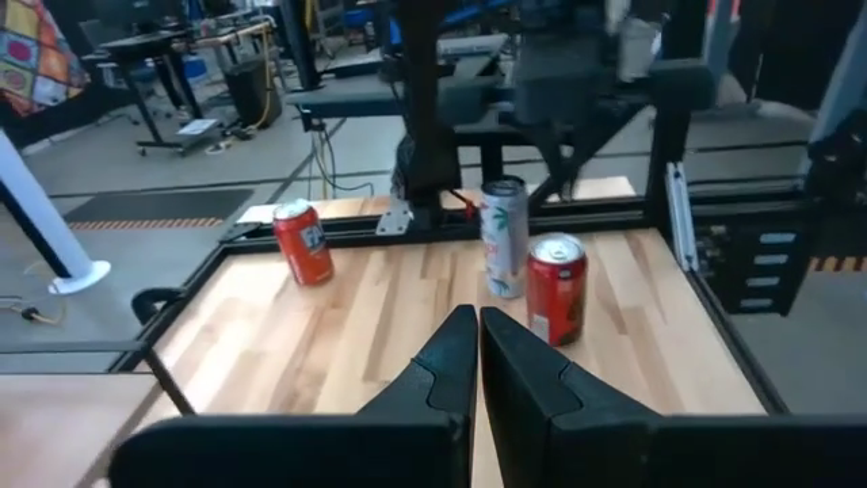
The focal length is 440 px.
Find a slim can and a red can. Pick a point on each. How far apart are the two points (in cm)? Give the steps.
Slim can: at (504, 191), depth ≈ 51.2 cm
Red can: at (558, 256), depth ≈ 44.8 cm
Offset in the image plane ≈ 8.7 cm
Depth offset = 51.2 - 44.8 = 6.4 cm
Total distance = √(offset in the image plane² + depth offset²) = √(8.7² + 6.4²) = 10.8 cm
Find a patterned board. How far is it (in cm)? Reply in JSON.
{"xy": [44, 75], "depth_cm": 443.3}
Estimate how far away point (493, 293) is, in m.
0.596
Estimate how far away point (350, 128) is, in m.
3.878
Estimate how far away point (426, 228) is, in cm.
72.1
